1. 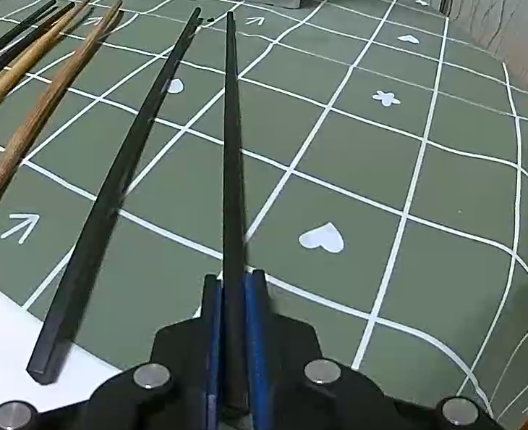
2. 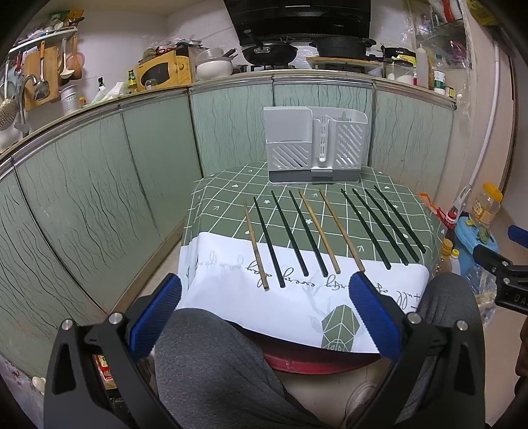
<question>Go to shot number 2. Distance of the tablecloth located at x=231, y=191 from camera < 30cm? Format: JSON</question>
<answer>{"answer": false}</answer>
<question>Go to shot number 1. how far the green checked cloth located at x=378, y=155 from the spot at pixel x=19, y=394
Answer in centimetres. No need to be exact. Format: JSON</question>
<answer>{"answer_cm": 16}</answer>
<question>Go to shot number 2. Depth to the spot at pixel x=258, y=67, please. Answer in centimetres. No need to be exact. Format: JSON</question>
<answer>{"answer_cm": 98}</answer>
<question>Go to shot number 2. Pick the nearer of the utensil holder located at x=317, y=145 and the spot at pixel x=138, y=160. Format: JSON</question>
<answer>{"answer": "utensil holder located at x=317, y=145"}</answer>
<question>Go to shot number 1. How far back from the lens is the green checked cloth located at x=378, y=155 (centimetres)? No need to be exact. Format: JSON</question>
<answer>{"answer_cm": 19}</answer>
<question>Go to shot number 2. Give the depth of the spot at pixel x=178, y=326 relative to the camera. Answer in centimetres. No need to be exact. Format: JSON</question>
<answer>{"answer_cm": 21}</answer>
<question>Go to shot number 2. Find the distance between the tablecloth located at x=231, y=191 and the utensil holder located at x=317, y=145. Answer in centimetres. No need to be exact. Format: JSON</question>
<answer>{"answer_cm": 23}</answer>
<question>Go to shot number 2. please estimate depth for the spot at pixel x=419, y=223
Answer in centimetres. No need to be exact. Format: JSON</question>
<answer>{"answer_cm": 34}</answer>
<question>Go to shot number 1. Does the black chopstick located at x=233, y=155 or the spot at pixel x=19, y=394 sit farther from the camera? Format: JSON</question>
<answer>{"answer": "black chopstick located at x=233, y=155"}</answer>
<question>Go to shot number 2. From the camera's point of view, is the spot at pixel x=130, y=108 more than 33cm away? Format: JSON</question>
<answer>{"answer": true}</answer>
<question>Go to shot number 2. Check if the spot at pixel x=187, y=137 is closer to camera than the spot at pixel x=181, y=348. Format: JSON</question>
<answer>{"answer": false}</answer>
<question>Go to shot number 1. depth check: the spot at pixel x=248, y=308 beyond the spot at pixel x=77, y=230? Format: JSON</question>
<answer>{"answer": false}</answer>
